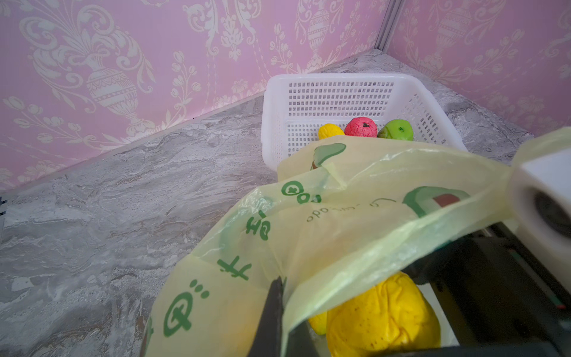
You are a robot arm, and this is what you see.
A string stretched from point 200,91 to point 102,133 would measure 9.6 inches.
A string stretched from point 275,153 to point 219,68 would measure 12.0 inches.
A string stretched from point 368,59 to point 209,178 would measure 26.5 inches.
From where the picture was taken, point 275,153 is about 14.7 inches away.
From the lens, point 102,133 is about 18.4 inches away.
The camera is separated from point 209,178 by 17.2 inches.
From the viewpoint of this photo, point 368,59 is 28.4 inches away.
